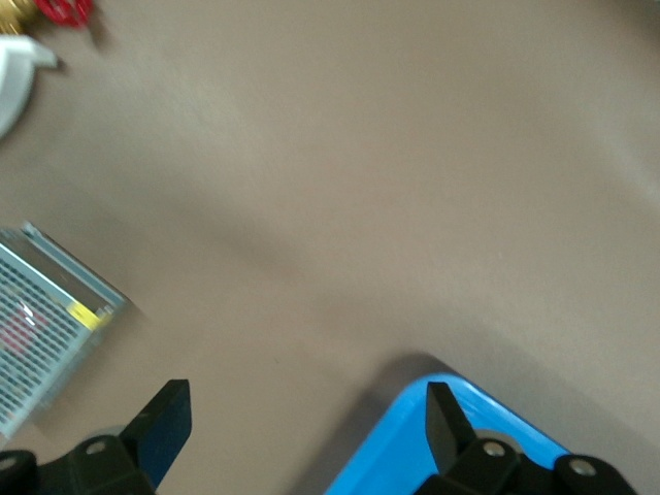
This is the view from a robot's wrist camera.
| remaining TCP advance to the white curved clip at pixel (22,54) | 13 centimetres |
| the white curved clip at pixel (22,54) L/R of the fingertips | left |
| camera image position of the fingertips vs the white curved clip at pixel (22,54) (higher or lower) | lower |
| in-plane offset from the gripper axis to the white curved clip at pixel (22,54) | left 21 centimetres, up 19 centimetres |
